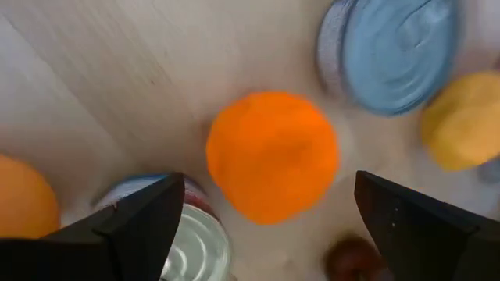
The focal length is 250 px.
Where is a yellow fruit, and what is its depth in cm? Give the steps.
Pixel: (461, 118)
Edges: (460, 79), (460, 169)
Apparent size = 169 − 79 = 90 px
Physical size ≈ 6.9 cm
Distance from the camera = focal length × physical size / apparent size = 250 × 6.9 / 90 = 19.2 cm
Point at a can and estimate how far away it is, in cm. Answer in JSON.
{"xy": [198, 260], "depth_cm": 14.1}
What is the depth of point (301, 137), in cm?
11.5
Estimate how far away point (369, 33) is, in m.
0.143
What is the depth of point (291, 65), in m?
0.168
